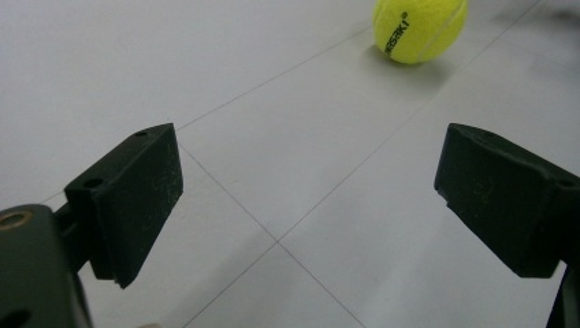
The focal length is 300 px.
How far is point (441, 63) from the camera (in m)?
0.252
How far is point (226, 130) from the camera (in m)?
0.179
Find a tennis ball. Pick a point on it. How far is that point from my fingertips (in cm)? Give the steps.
Where the fingertips would meet: pixel (302, 151), depth: about 10.8 cm
Tennis ball: pixel (417, 25), depth: about 20.1 cm
Forward = object depth - fingertip depth = 20.1 - 10.8 = 9.3 cm
Right of the fingertips: about 8.3 cm
Down from the fingertips: about -9.0 cm
Distance = sqrt(forward^2 + right^2 + down^2) = sqrt(9.3^2 + 8.3^2 + (-9.0)^2) = 15.4 cm
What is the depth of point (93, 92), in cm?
18.8
